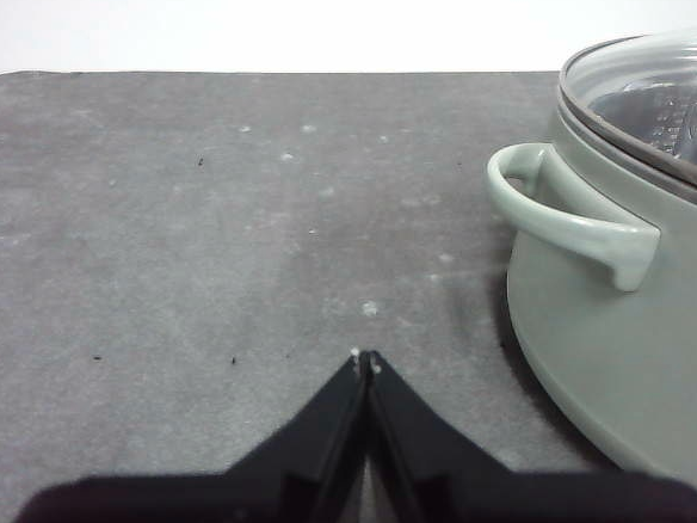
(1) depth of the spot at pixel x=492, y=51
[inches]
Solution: 28.7
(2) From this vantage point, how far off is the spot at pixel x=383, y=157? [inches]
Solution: 20.1
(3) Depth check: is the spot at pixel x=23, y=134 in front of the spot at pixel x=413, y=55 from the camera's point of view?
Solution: Yep.
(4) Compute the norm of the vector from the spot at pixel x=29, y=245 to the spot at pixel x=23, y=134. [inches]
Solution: 9.2
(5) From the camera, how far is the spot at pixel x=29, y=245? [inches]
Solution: 15.3
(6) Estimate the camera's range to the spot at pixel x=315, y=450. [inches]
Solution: 3.4
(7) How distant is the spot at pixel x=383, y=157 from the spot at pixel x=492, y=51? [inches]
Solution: 13.0
